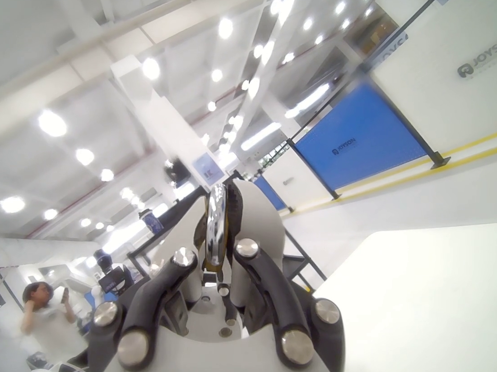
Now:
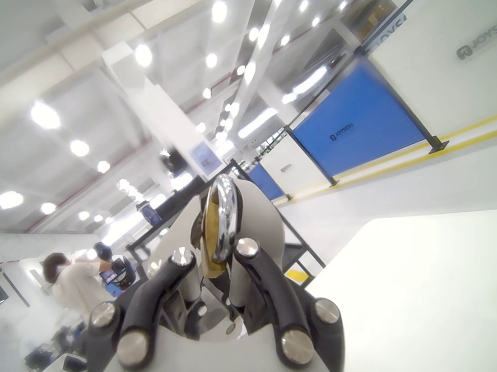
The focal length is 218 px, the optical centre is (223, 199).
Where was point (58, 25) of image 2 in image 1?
[69, 37]
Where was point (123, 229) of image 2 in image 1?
[123, 238]
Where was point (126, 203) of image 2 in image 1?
[128, 211]
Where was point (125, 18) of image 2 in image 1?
[135, 33]
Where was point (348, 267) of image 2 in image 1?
[350, 279]
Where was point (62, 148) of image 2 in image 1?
[67, 156]
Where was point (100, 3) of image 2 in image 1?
[111, 17]
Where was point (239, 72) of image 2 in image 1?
[244, 87]
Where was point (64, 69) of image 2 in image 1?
[74, 79]
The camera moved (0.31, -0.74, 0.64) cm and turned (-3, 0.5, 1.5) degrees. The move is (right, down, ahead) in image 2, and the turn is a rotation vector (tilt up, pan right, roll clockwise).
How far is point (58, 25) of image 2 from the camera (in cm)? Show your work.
Same point in image 1: (69, 37)
Lens distortion: too large to triangulate
Depth ≈ 266.3 cm
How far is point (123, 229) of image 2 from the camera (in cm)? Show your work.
Same point in image 1: (123, 238)
Lens distortion: small
Without the rotation = (123, 238) rotated by (3, -0.5, -1.5) degrees = (122, 229)
Shift in x = 122 - 123 = -1 px, too small to triangulate
Depth ≈ 658.5 cm
